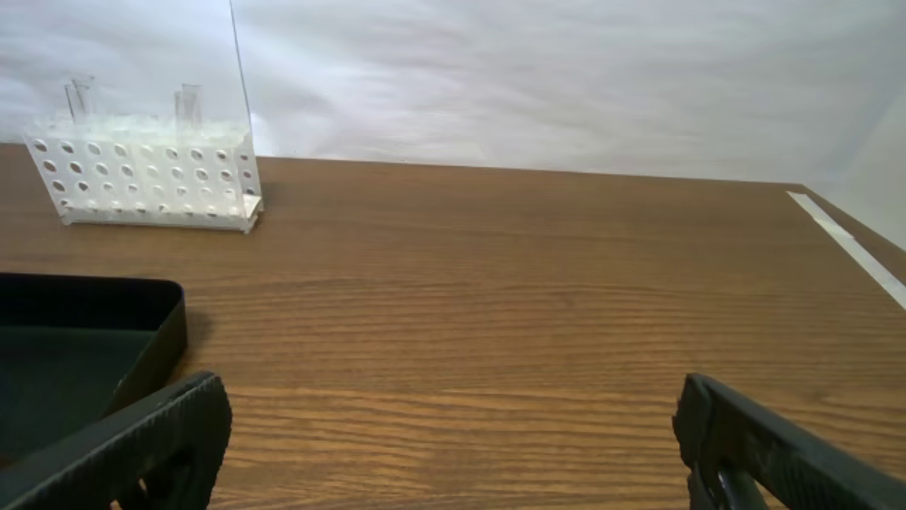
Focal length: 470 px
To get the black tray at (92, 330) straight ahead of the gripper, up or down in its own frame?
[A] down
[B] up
[A]
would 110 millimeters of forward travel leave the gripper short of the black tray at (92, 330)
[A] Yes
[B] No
[A]
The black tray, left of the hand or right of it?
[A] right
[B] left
[B]
